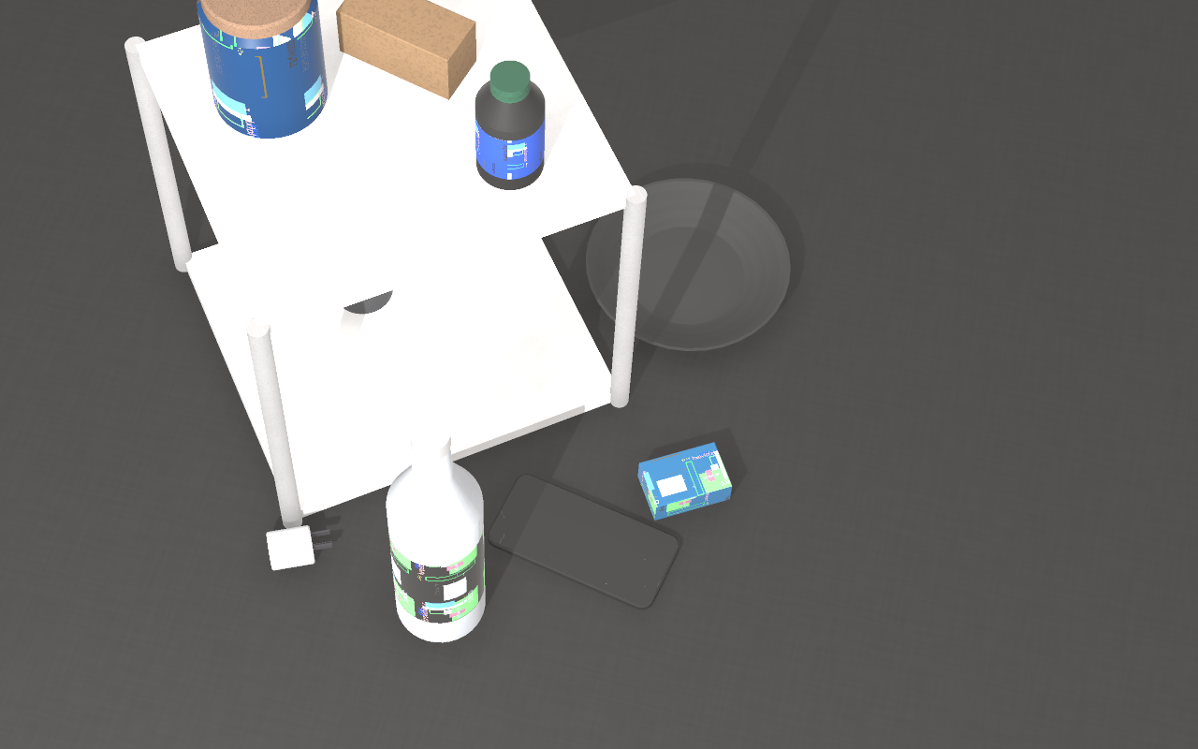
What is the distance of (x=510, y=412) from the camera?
2.06 m

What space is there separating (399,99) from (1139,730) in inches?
31.70

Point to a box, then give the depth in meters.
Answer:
[410,41], 1.806 meters

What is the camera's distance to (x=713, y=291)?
7.023 ft

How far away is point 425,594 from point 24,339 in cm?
48.2

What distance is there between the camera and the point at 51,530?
2.00 m

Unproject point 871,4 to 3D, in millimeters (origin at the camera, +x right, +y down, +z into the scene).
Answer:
(272, -370, 2321)

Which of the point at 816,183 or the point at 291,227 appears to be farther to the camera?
the point at 816,183

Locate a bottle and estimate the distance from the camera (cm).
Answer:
[509, 127], 173.4 cm

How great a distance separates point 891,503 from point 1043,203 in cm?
36.1

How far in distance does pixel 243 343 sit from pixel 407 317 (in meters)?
0.15

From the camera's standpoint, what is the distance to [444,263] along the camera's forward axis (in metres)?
1.77

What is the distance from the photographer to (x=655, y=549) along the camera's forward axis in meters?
2.00

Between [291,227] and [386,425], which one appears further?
[386,425]

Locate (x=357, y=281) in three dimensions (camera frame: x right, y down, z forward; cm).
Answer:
(-18.3, -7.0, 175.6)

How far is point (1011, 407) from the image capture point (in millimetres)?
2094

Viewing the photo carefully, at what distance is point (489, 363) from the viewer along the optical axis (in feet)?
6.83

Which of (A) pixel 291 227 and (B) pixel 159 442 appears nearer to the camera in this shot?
(A) pixel 291 227

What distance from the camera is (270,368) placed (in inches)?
69.80
